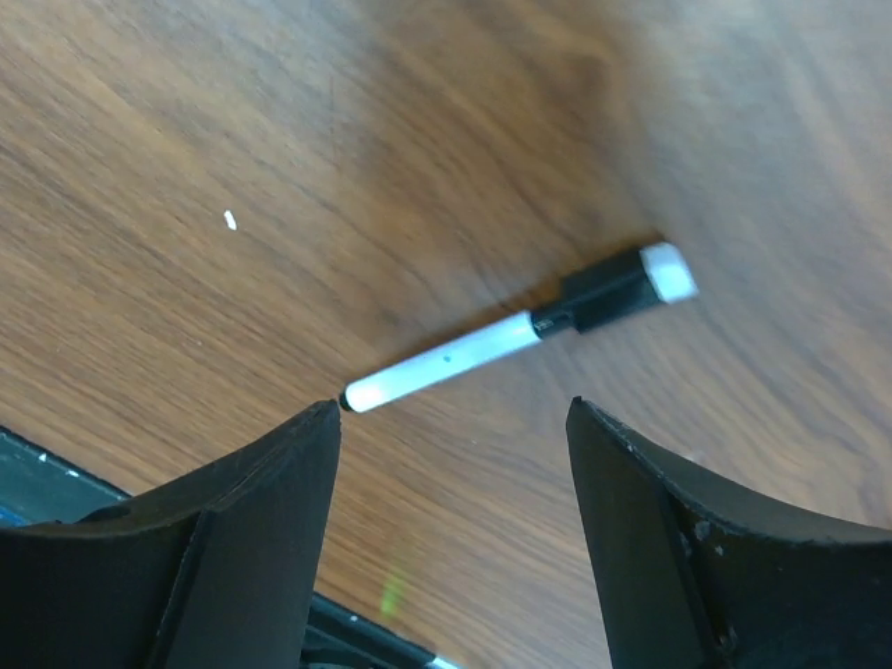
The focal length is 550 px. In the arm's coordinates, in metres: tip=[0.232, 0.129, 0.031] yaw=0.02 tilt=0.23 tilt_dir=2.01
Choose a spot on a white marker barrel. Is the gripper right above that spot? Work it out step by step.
White marker barrel: at (509, 335)
Spot straight below the gripper: (457, 372)
Offset right in the picture: about 0.014 m
Offset up in the picture: about 0.015 m
Picture right, in the arm's axes = (cos(yaw), sin(yaw)) = (cos(0.02), sin(0.02)) = (1.000, 0.020)
Picture up, in the arm's axes = (-sin(yaw), cos(yaw)) = (-0.020, 1.000)
Move = offset right * picture right + offset up * picture up = 0.014 * (1.000, 0.020) + 0.015 * (-0.020, 1.000) = (0.014, 0.015) m
Target = tip + move = (0.232, 0.129) + (0.014, 0.015) = (0.246, 0.144) m
Length of the move = sqrt(0.014^2 + 0.015^2) = 0.021 m
Lined up (within 0.02 m)? 0.021 >= 0.02, so no
